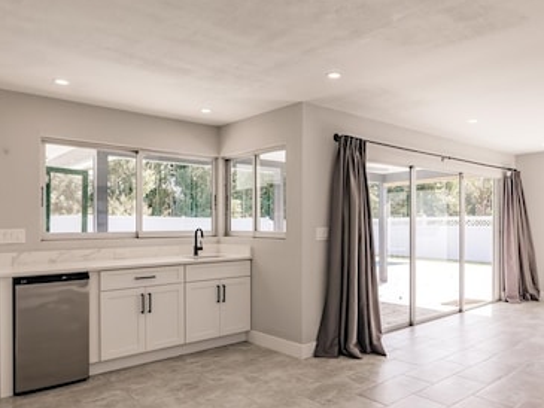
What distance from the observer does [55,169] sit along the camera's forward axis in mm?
4525

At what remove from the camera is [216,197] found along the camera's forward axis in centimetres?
553

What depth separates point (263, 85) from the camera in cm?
389

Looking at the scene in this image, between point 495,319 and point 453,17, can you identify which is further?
point 495,319

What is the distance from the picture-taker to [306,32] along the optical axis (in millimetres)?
2819

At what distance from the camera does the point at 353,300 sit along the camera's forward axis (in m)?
4.34

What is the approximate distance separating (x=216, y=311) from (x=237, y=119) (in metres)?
2.19

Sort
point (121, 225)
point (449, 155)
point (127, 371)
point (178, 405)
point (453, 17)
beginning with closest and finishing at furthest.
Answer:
point (453, 17) → point (178, 405) → point (127, 371) → point (121, 225) → point (449, 155)

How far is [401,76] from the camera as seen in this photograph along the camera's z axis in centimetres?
356

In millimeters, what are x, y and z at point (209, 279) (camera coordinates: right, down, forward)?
(-632, 791, 4587)

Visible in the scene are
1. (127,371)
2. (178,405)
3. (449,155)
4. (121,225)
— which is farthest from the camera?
(449,155)

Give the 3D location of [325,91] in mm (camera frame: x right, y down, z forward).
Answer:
(506, -1019, 4024)

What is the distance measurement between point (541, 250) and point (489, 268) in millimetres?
959

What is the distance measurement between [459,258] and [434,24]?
455 centimetres

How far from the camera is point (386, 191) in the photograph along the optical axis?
5760 mm

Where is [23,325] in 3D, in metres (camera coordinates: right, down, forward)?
(-1.90, 0.94, 3.51)

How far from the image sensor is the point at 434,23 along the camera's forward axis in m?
2.63

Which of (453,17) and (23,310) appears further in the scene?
(23,310)

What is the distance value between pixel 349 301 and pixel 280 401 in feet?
4.81

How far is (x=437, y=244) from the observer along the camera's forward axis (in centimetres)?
607

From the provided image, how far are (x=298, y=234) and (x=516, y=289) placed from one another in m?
4.68

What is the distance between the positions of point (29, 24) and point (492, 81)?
342 cm

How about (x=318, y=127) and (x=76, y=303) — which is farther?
(x=318, y=127)
